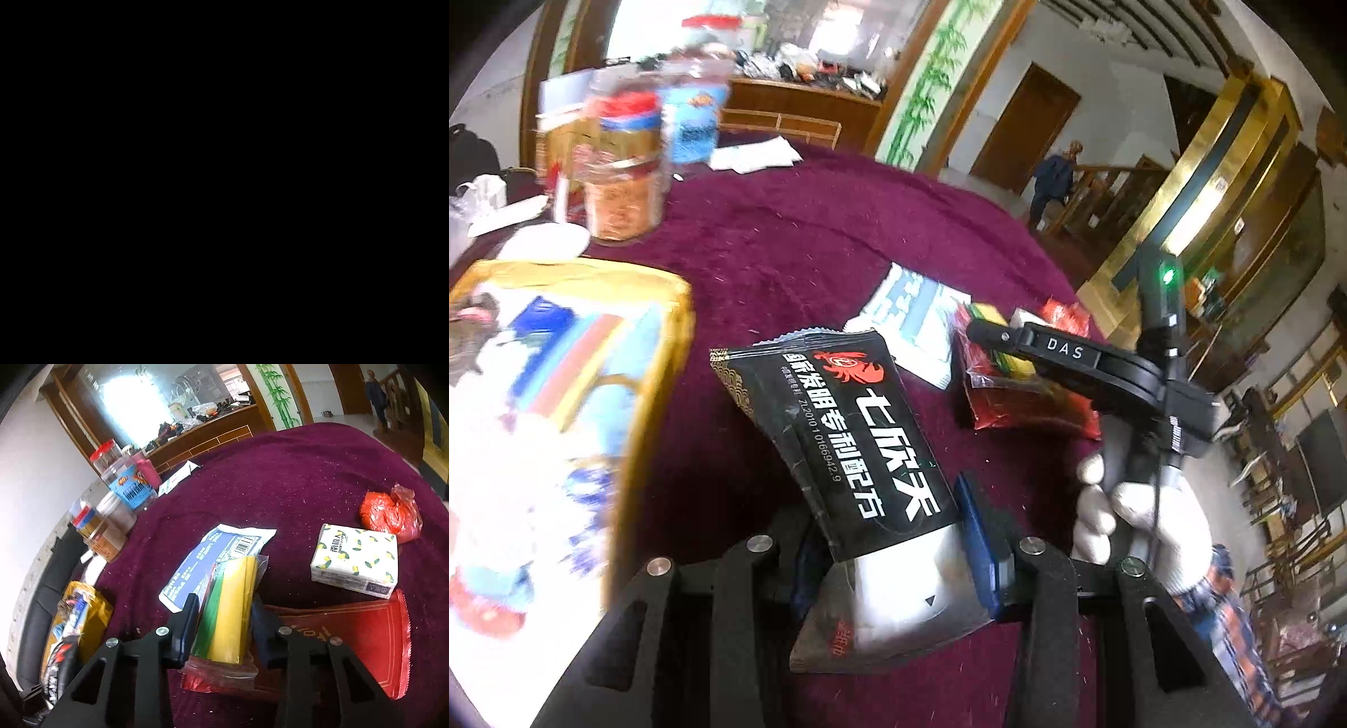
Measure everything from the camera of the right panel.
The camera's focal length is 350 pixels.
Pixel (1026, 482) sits 23.2 centimeters from the camera.
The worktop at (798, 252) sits 30.9 centimeters from the camera.
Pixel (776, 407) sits 9.9 centimeters from the camera.
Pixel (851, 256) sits 33.8 centimeters from the camera.
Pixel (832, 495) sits 8.4 centimeters from the camera.
